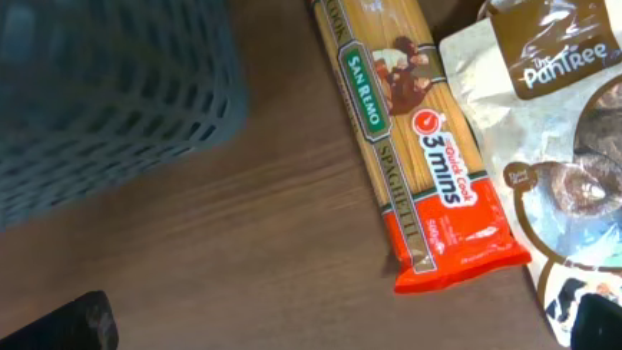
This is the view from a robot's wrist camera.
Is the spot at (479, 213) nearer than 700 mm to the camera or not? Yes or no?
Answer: yes
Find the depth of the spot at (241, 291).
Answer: 426 mm
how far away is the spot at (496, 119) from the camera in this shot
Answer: 320 mm
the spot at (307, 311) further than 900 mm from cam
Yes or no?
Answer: no
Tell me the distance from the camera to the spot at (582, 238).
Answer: 305 mm
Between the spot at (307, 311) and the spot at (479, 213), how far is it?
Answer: 169 mm
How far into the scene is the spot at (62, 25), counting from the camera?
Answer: 227 mm
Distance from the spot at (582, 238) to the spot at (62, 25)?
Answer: 334 mm
